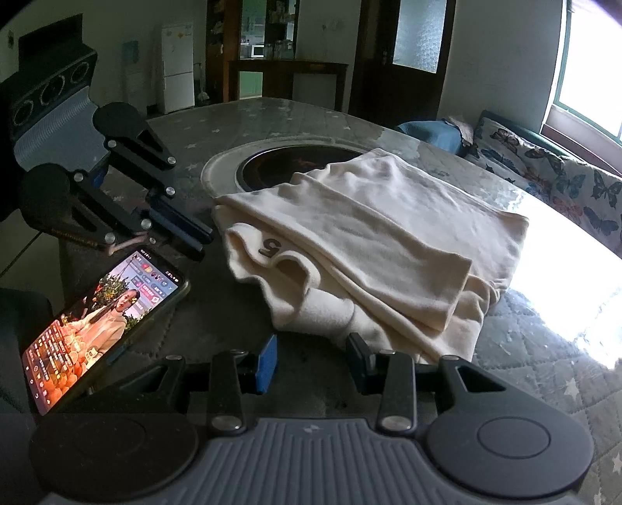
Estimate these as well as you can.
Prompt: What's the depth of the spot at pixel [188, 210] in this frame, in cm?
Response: 29.4 centimeters

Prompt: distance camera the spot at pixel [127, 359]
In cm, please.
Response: 15.5 centimeters

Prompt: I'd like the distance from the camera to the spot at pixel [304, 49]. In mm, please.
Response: 2373 millimeters

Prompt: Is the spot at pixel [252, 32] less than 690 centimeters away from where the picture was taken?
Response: yes

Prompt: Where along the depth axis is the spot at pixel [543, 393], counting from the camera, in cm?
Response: 15.2 centimeters

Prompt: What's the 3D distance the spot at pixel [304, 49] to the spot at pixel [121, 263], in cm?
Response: 316.4 centimeters

